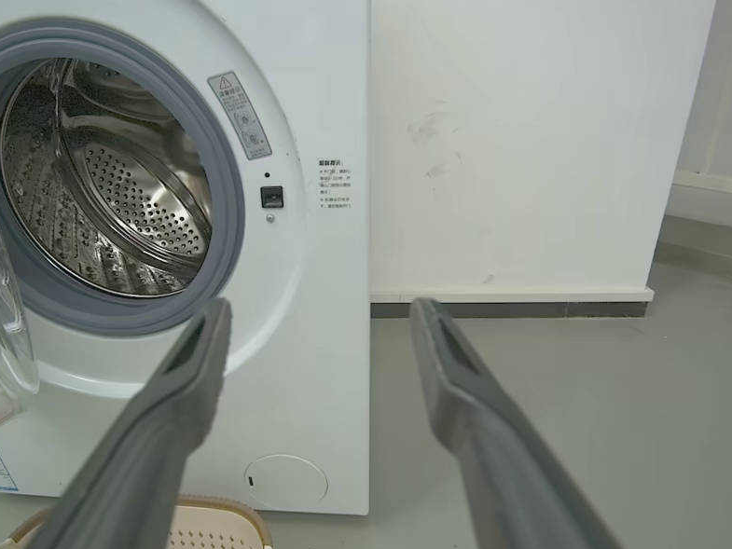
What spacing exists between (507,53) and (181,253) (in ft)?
2.463

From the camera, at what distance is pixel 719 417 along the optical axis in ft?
2.872

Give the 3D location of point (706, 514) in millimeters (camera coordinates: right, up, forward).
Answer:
(484, -344, 689)

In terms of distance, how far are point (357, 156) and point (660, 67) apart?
0.825 meters

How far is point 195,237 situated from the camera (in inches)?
34.29

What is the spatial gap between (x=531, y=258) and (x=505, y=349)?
0.223 metres

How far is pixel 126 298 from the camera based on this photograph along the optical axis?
56.4 centimetres

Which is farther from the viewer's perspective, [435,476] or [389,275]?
[389,275]

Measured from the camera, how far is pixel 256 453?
59.3 centimetres

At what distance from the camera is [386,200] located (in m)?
1.072

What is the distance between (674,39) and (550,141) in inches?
10.70

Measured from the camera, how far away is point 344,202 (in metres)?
0.450

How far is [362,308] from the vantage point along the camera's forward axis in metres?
0.498

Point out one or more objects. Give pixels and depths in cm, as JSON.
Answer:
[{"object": "white wall", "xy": [540, 123], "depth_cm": 99.9}]

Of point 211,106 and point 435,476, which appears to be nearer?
point 211,106

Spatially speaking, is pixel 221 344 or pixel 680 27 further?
pixel 680 27

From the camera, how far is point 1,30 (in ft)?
1.297

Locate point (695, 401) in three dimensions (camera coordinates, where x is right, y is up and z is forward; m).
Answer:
(0.612, -0.238, 0.917)
